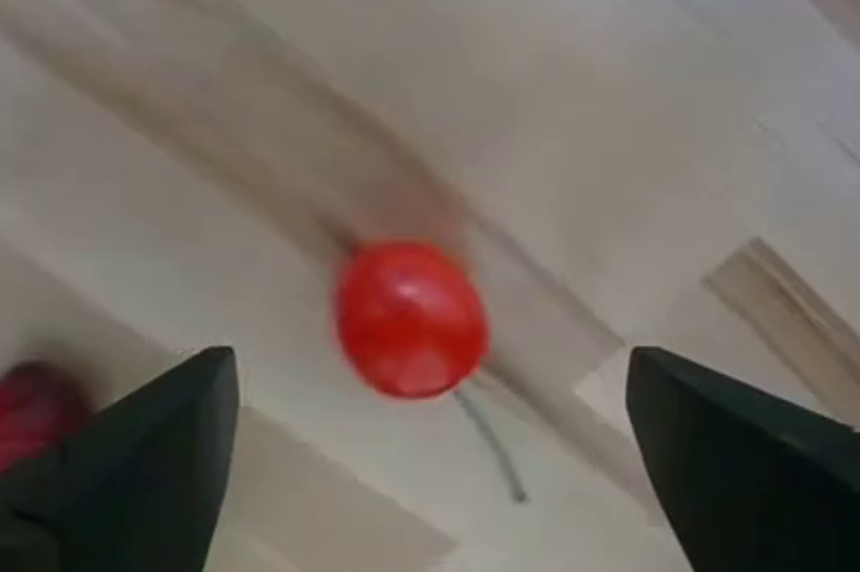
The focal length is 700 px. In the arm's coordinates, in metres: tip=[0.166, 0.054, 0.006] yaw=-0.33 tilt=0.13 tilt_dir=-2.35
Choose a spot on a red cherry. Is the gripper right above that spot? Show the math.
Red cherry: pixel (411, 310)
Where the gripper would land: (455, 371)
Error right in the image: about -0.007 m
Error up in the image: about 0.010 m
Image right, in the arm's axes = (cos(yaw), sin(yaw)) = (cos(-0.33), sin(-0.33)) = (0.946, -0.324)
Image up, in the arm's axes = (-sin(yaw), cos(yaw)) = (0.324, 0.946)
Move = error right * image right + error up * image up = -0.007 * (0.946, -0.324) + 0.010 * (0.324, 0.946) = (-0.003, 0.012) m
Goal = tip + move = (0.166, 0.054) + (-0.003, 0.012) = (0.163, 0.066) m
Distance to move = sqrt((-0.003)^2 + 0.012^2) = 0.012 m
Lined up (within 0.02 m)? 0.012 < 0.02, so yes
